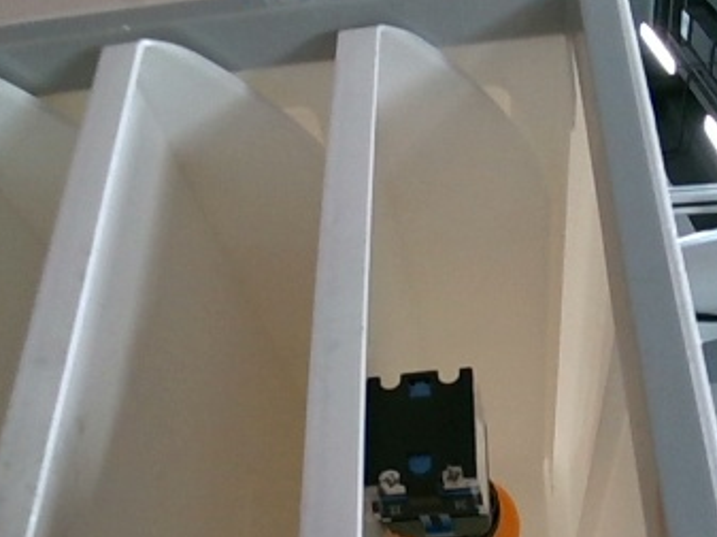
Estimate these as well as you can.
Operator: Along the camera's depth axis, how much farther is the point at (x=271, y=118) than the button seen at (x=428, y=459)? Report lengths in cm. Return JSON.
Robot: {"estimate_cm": 5.0}
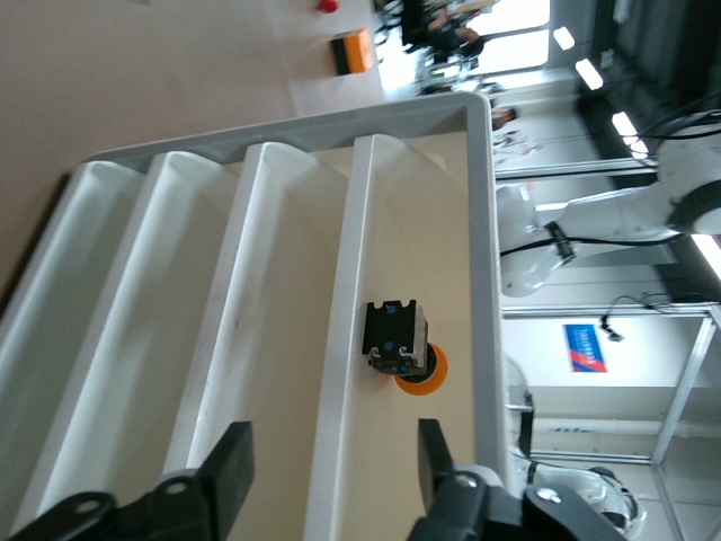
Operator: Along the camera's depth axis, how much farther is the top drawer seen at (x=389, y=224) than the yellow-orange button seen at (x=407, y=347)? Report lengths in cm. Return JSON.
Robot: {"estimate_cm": 5.5}
